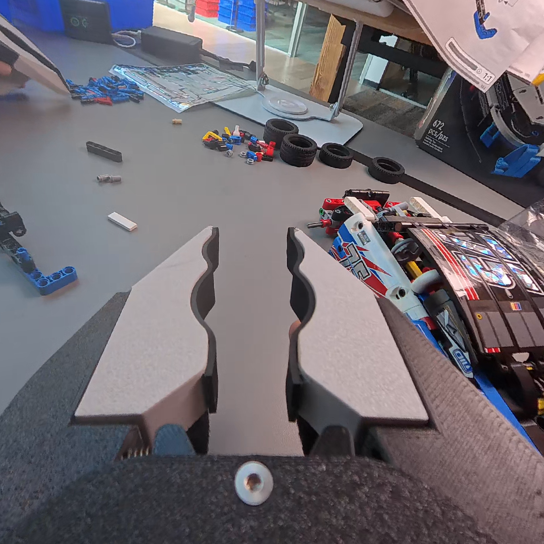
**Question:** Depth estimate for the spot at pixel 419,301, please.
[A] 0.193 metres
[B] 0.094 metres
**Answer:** [A] 0.193 metres

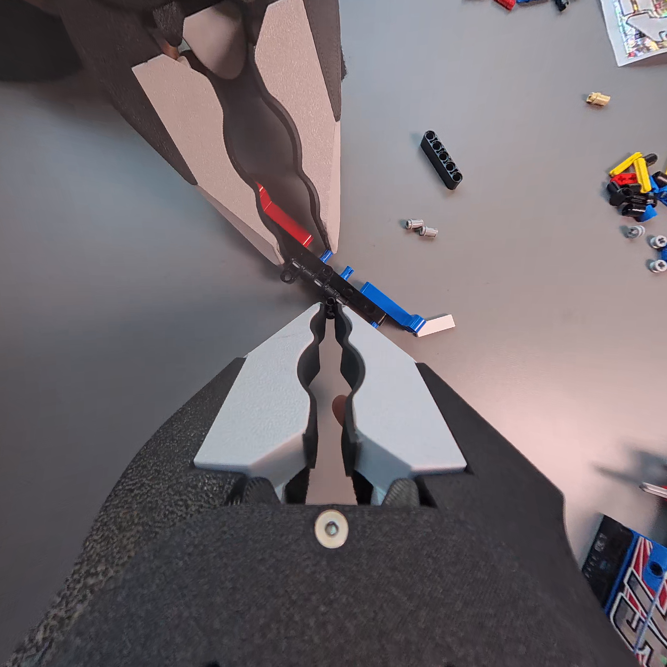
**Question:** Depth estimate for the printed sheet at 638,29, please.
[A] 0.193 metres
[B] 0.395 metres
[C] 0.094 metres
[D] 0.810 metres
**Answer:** [A] 0.193 metres

